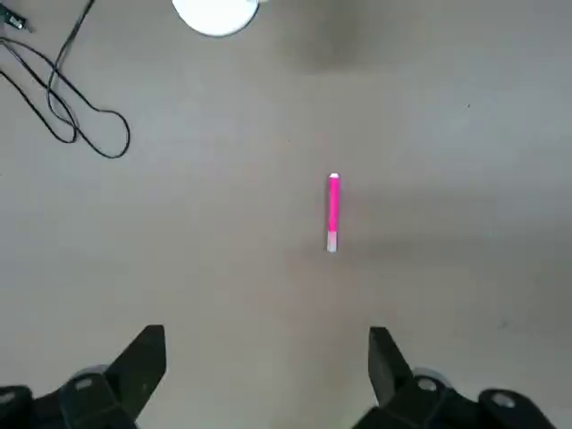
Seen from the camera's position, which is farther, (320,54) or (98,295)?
(98,295)

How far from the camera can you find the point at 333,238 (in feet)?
1.938

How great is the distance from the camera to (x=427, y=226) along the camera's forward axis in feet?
1.960

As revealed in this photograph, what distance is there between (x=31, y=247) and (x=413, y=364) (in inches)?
28.32

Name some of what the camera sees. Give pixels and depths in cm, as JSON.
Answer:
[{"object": "pink marker", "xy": [332, 212], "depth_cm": 58.3}]

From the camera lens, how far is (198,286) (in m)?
0.616

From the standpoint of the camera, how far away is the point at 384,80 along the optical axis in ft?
1.829

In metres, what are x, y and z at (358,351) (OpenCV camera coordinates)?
(0.131, 0.244, 0.637)

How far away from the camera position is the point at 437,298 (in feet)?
2.035

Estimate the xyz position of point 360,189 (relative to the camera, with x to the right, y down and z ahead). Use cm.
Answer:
(12.3, -5.0, 58.7)

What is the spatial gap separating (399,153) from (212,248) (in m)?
0.357

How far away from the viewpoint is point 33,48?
54.9 cm

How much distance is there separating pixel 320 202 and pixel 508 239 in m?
0.337

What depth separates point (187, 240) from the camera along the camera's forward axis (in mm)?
602

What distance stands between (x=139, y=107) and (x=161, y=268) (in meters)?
0.274

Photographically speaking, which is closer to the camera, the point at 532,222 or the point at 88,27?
the point at 88,27

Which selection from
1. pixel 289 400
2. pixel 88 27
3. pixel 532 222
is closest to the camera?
pixel 88 27

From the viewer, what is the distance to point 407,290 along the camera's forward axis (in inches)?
24.31
